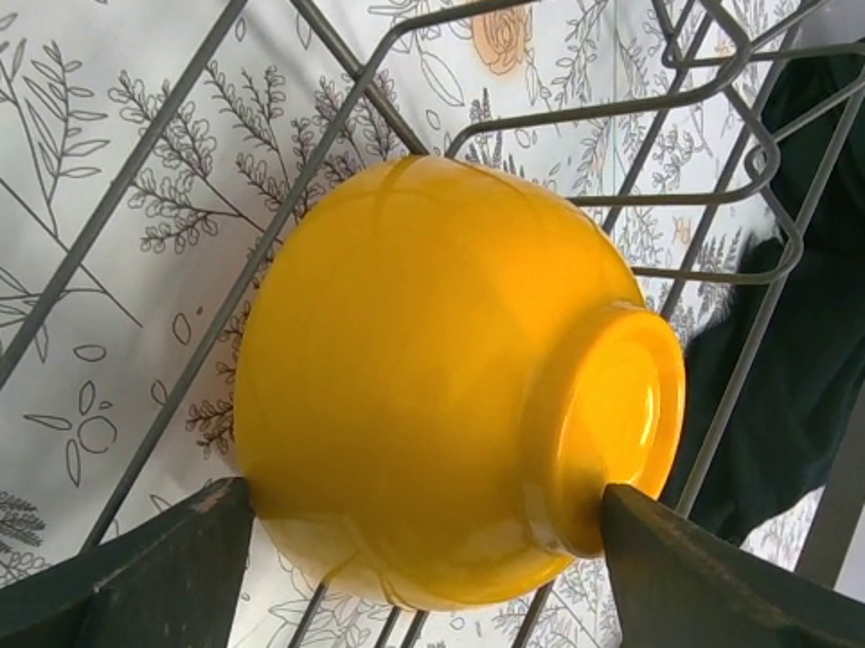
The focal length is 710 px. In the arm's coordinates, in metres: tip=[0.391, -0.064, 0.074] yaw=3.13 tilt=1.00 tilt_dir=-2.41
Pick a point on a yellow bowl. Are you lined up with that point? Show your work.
Yellow bowl: pixel (457, 368)
Spot straight below the gripper: (423, 500)
Gap right in the picture ~ -0.013 m (as if seen from straight overhead; perspective puts the point's pixel right of the landing spot)
Gap up in the picture ~ 0.033 m
Picture right, in the arm's axes = (cos(yaw), sin(yaw)) = (cos(3.13), sin(3.13)) = (-1.000, 0.012)
Picture up, in the arm's axes = (-sin(yaw), cos(yaw)) = (-0.012, -1.000)
Move = gap right * picture right + gap up * picture up = -0.013 * (-1.000, 0.012) + 0.033 * (-0.012, -1.000) = (0.013, -0.033) m
New position = tip + move = (0.391, -0.064) + (0.013, -0.033) = (0.404, -0.097) m
Distance to move = sqrt(0.013**2 + (-0.033)**2) = 0.035 m
Lined up (within 0.02 m)? 0.035 >= 0.02, so no
